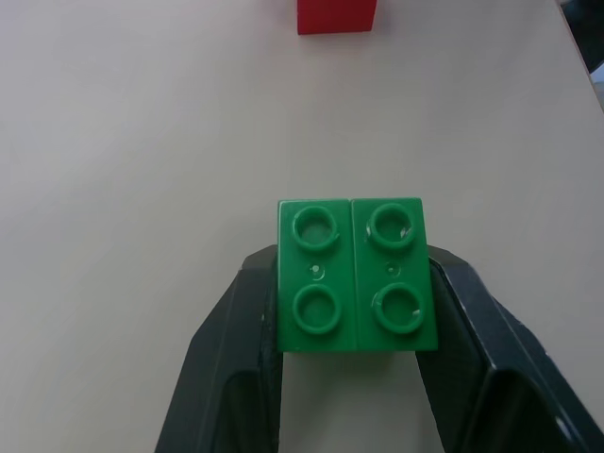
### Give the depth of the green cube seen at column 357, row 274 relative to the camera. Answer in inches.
About 3.1 in.

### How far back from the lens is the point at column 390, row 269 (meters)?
About 0.079 m.

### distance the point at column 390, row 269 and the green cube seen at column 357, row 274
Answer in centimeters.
About 0.7 cm.

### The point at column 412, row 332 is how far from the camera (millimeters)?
About 74 mm.

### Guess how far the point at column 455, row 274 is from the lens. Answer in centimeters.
About 7.6 cm.

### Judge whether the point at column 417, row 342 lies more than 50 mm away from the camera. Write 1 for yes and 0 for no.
1

